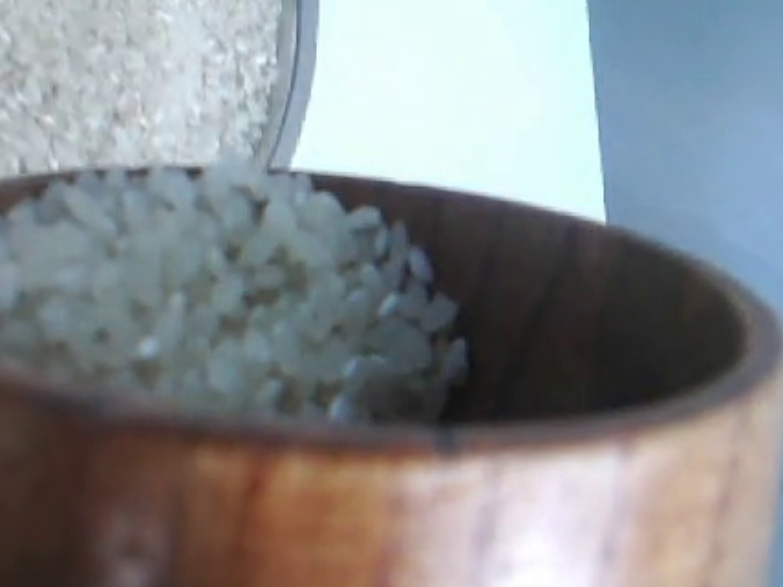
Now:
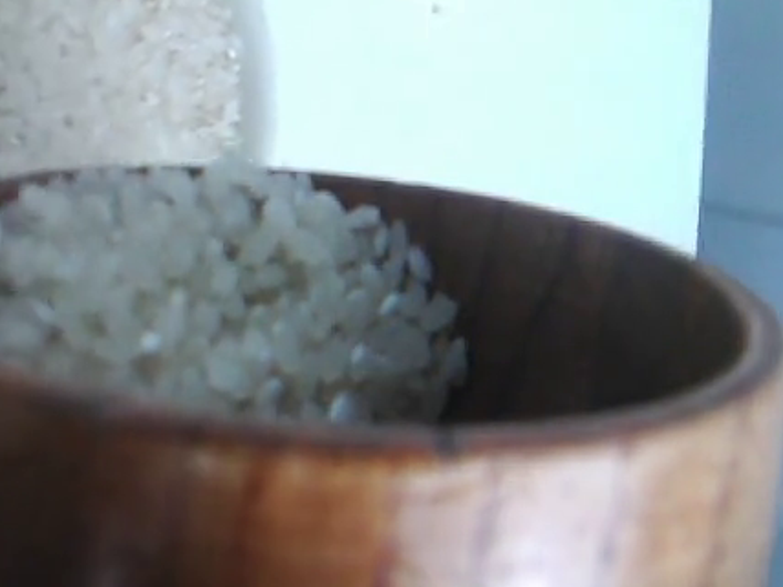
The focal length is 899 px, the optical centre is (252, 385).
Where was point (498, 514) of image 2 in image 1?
moved
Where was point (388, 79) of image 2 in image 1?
hidden
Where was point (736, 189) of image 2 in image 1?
hidden
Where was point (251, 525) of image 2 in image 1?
moved
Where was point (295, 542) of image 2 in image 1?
moved
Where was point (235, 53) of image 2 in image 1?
out of view
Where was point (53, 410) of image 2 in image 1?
on the gripper
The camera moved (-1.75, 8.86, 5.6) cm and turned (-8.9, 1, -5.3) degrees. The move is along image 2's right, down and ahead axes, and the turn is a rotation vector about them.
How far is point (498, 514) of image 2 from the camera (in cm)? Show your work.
Match in image 1: it moved, so can't triangulate
Depth by eye ~ 5.4 cm
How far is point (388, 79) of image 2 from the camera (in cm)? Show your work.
Match in image 1: hidden, so can't triangulate
Depth by eye ~ 27.2 cm
